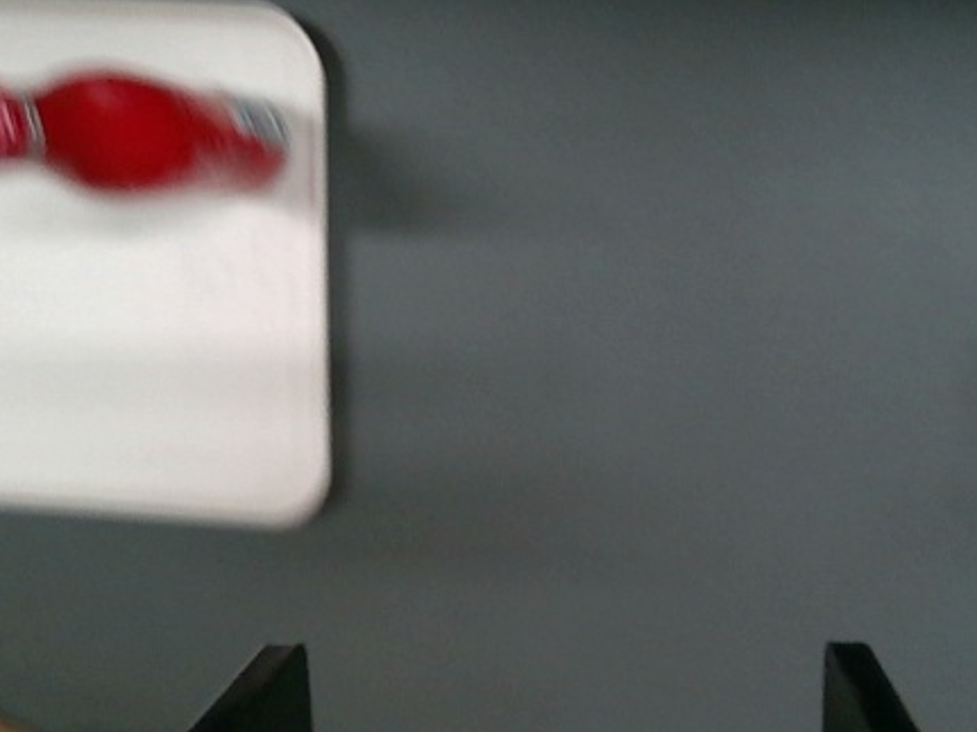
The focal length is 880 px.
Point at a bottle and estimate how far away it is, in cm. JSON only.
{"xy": [119, 132], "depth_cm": 31.5}
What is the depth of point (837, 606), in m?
0.477
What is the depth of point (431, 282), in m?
0.450
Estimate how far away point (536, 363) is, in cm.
45.7
